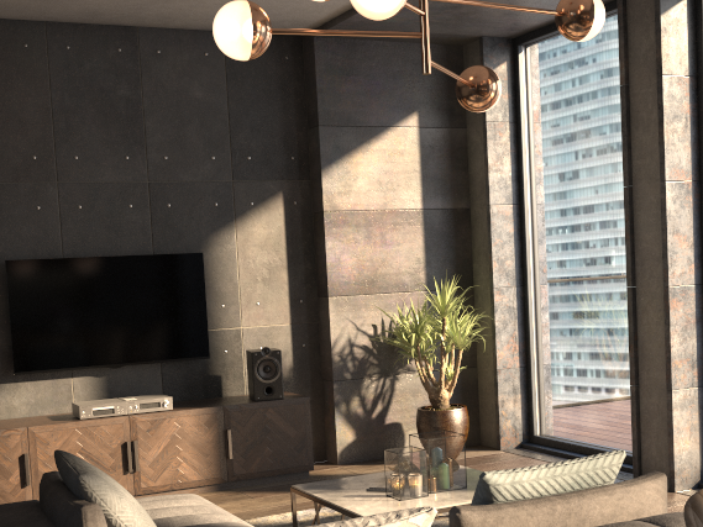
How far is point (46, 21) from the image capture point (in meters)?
7.21

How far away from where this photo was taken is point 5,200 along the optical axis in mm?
7067

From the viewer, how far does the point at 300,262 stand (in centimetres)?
787

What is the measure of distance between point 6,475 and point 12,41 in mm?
2710

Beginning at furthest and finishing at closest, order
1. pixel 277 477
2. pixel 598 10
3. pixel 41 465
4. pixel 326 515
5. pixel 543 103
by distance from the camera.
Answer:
1. pixel 543 103
2. pixel 277 477
3. pixel 41 465
4. pixel 326 515
5. pixel 598 10

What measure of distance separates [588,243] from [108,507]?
4530 millimetres

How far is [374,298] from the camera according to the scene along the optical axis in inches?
311

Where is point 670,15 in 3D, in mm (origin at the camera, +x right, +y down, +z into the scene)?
(1806, -1402, 6209)

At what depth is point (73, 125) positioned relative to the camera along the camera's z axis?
23.8 feet

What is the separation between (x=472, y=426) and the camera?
8200 mm

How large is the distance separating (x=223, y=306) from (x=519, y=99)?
2606 mm

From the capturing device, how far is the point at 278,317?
25.6ft

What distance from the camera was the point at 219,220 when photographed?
7.63 m

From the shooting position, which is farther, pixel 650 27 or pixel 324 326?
pixel 324 326

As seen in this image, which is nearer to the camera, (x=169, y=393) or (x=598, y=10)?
(x=598, y=10)

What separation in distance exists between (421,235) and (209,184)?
159cm

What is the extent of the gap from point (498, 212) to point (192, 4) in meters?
2.59

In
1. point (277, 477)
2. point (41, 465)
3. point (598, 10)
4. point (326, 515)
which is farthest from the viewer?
point (277, 477)

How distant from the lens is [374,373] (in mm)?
7872

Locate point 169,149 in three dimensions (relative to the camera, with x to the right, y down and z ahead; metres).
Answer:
(-1.21, -0.75, 7.51)

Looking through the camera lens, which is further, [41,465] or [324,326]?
[324,326]

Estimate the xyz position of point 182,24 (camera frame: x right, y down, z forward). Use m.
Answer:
(-1.11, -1.57, 7.43)

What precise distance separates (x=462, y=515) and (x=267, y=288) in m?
4.79
